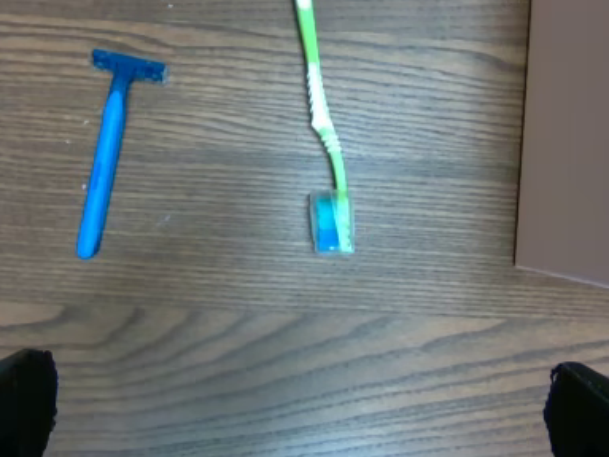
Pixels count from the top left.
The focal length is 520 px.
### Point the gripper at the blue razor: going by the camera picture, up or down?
Going by the hand-eye camera, the hand must shift toward the blue razor up.

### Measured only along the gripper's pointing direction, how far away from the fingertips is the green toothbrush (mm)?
Looking down the gripper's axis, the fingertips are behind the green toothbrush by 186 millimetres.

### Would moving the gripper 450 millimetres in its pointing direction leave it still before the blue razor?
no

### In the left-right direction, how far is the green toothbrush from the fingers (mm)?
The lateral shift required before the jaws line up with the green toothbrush is 16 millimetres to the right.

